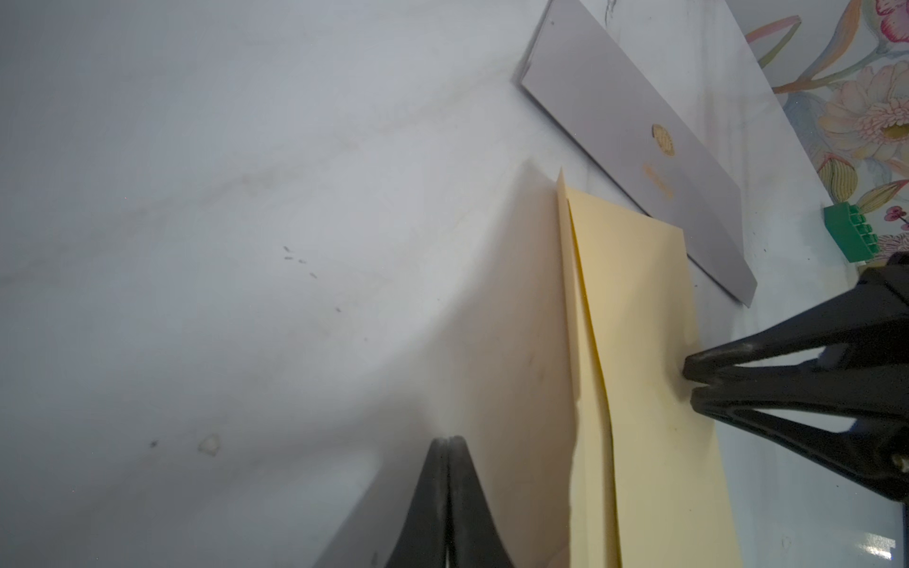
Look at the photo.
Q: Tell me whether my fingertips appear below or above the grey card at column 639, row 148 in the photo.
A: below
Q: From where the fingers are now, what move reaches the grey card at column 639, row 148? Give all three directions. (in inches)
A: right 5, then up 3, then forward 6
